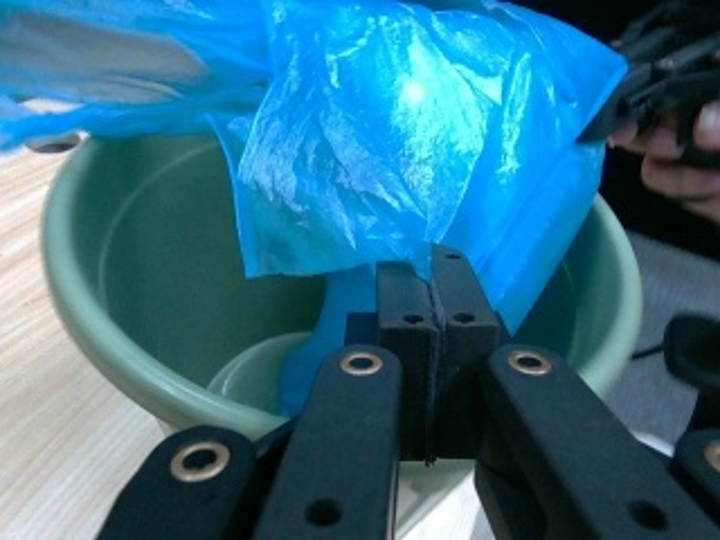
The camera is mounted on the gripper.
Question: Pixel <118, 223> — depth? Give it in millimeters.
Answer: Approx. 202 millimeters.

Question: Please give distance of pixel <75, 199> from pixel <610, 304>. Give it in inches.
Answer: Approx. 7.4 inches.

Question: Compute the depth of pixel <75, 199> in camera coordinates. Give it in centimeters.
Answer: Approx. 16.7 centimeters.

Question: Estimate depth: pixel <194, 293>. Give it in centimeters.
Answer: Approx. 27.0 centimeters.

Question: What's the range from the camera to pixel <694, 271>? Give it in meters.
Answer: Approx. 1.414 meters.

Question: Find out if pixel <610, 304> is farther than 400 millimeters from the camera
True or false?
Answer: False.

